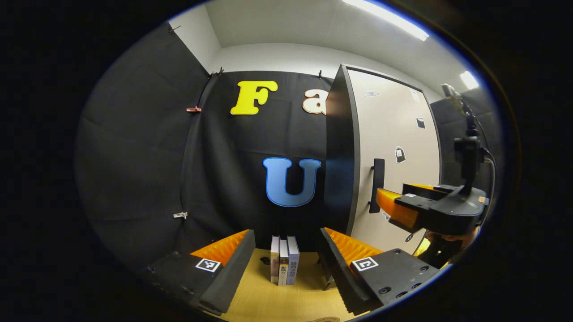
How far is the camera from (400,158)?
300 millimetres

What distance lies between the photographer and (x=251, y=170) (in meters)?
0.772

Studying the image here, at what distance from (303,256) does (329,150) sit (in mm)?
689

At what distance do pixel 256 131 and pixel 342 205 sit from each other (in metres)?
0.637

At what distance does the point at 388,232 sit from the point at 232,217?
2.509ft

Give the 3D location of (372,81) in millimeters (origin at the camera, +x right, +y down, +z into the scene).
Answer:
(282, -301, 325)

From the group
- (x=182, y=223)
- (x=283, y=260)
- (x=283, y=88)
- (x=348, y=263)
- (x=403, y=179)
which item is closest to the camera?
(x=348, y=263)

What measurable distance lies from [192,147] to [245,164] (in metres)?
0.354

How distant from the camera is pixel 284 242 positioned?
49.8 cm

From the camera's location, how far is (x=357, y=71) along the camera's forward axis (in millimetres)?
334

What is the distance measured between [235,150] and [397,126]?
0.767 m

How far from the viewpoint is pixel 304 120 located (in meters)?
0.831

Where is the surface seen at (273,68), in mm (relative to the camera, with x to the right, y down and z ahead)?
(-91, -855, 899)

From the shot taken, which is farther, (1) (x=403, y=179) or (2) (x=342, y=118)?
(2) (x=342, y=118)

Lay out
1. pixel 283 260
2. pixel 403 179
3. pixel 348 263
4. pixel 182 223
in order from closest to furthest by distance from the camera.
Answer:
1. pixel 348 263
2. pixel 403 179
3. pixel 283 260
4. pixel 182 223

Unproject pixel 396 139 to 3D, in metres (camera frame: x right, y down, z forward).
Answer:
(0.309, -0.075, 0.305)

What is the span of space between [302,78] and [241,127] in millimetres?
615

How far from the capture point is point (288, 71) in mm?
905

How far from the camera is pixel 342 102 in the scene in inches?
16.10

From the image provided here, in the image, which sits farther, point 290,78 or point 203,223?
point 290,78

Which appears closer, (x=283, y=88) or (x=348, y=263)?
(x=348, y=263)

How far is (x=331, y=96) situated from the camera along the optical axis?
1.826 feet

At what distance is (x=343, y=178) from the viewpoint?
0.406 metres
